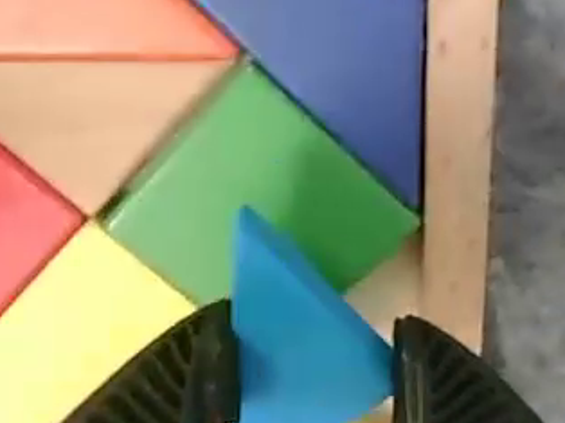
the point at column 556, row 278 depth from viewpoint: 13.9 cm
estimated 3D distance, the point at column 537, row 92 to the tan triangle at column 62, row 128: 7.6 cm
camera depth of the light-blue triangle at column 286, row 315: 11.9 cm
